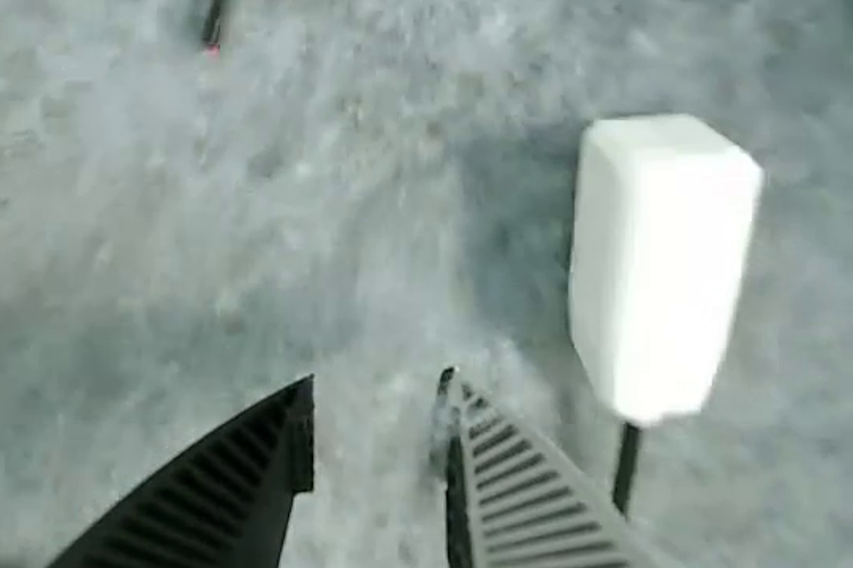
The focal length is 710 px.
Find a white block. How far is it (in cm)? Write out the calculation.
Pixel: (663, 266)
Endpoints: (570, 259), (741, 279)
Apparent span = sqrt((741 - 570)**2 + (279 - 259)**2) = 172 px
Real span ~ 3.0 cm
Depth = focal length * real span / apparent span = 710 * 3.0 / 172 = 12.4 cm
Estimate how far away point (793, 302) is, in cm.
15.0
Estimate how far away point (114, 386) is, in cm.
15.8
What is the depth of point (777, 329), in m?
0.15
